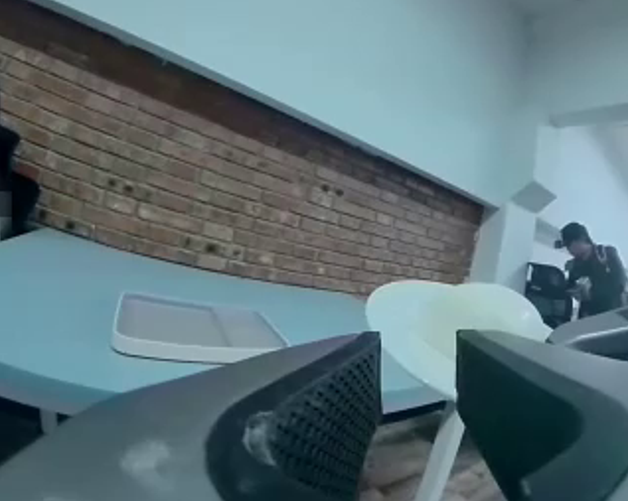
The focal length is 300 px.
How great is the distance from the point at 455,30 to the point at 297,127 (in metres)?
1.15

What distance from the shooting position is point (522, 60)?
1.57 metres

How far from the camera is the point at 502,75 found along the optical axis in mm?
1499

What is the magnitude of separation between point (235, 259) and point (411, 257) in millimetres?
894

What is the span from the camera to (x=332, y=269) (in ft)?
4.56

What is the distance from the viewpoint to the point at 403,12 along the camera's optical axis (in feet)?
3.79

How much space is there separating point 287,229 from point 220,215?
27.3cm

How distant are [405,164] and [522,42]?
1.65m

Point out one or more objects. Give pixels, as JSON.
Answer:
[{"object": "plate", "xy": [457, 314]}]

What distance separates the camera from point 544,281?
1.63 meters

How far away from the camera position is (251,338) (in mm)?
635

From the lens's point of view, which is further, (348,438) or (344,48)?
(344,48)

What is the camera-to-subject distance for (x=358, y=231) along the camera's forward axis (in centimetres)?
141.3

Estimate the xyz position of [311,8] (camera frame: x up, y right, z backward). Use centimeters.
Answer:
(97.1, -7.6, -100.1)

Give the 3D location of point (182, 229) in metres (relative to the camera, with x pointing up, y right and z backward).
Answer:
(0.064, -0.484, -1.128)

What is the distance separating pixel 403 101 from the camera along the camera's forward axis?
1.25 metres

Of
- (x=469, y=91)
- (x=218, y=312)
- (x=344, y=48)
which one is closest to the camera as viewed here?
(x=218, y=312)

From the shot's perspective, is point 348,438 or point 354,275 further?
point 354,275
